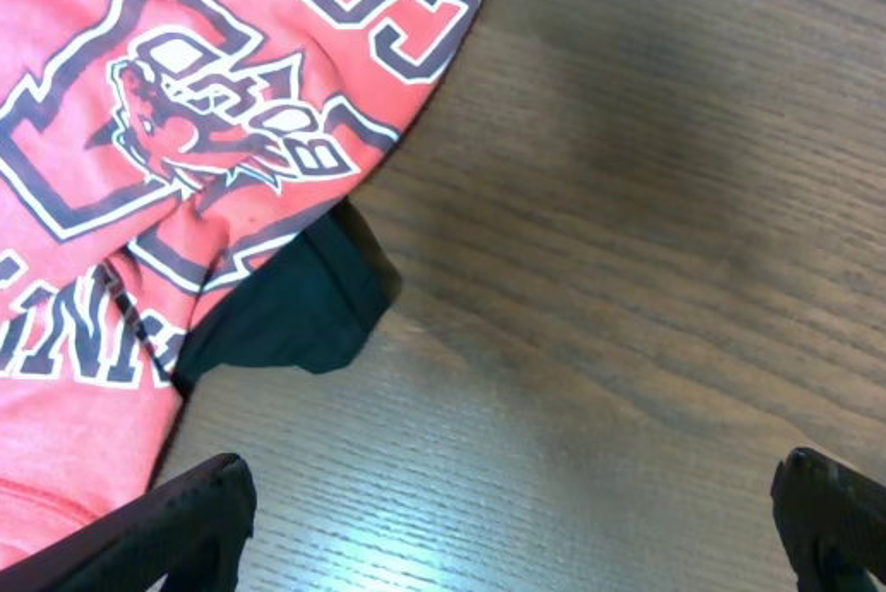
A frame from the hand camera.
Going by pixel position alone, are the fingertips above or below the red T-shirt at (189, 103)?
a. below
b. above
a
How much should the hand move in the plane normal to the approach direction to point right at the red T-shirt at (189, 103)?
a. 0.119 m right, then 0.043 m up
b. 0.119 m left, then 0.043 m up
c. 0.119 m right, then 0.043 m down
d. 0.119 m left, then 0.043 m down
b
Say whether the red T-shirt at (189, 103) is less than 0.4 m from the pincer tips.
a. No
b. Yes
b
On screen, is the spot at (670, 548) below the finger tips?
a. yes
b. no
a
